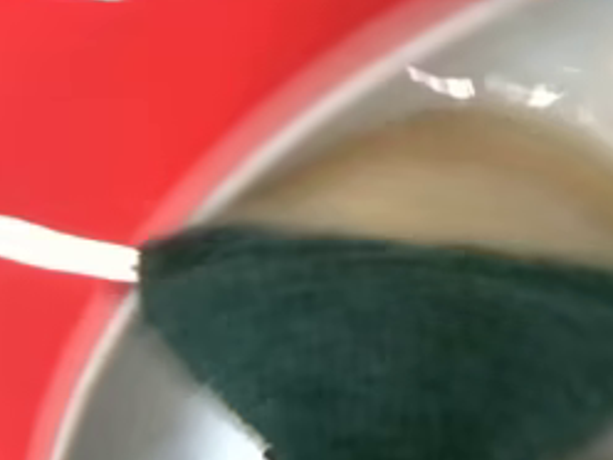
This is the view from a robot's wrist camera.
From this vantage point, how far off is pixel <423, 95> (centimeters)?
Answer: 8.7 centimeters
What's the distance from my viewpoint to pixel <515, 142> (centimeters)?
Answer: 8.5 centimeters
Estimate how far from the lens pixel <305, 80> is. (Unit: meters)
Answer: 0.090 meters
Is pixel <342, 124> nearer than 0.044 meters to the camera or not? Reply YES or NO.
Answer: NO
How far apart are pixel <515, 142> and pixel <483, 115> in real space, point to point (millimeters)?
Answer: 5 millimeters
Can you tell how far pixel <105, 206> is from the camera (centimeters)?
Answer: 10.2 centimeters
